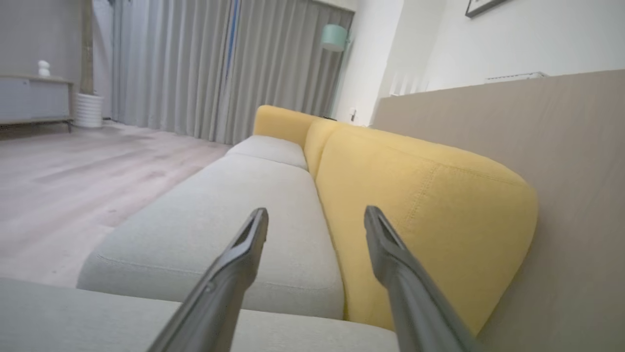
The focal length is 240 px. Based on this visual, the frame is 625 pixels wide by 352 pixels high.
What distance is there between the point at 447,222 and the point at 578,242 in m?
0.25

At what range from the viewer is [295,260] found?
0.56 m

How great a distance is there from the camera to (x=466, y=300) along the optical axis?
0.48m

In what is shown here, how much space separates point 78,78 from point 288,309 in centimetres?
353.9

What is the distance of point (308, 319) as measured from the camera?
410 mm

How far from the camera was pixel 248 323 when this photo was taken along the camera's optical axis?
0.36 m

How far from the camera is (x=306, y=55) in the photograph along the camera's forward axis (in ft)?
10.53

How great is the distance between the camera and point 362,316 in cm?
52.0

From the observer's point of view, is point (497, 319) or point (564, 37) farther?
point (564, 37)

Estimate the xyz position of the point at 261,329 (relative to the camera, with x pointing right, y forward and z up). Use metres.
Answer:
(-0.075, 0.352, -0.198)

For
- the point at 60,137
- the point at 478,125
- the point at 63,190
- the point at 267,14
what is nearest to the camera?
the point at 478,125

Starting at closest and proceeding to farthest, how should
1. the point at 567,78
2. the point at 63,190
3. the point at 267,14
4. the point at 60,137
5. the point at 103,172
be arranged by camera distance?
the point at 567,78 < the point at 63,190 < the point at 103,172 < the point at 60,137 < the point at 267,14

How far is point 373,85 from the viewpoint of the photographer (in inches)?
68.09

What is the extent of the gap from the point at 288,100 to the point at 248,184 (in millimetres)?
2769

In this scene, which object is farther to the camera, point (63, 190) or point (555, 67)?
point (63, 190)

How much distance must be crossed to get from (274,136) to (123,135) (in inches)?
66.15

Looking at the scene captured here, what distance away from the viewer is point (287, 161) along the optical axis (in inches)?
62.75

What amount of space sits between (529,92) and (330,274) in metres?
0.65

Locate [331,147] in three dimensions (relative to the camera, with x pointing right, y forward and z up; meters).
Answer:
(0.097, 1.259, 0.248)

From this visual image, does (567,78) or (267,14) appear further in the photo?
(267,14)

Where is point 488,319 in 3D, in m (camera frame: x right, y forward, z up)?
(0.412, 0.547, -0.291)

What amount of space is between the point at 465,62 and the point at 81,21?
359.2cm

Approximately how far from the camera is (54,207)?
1.10 meters
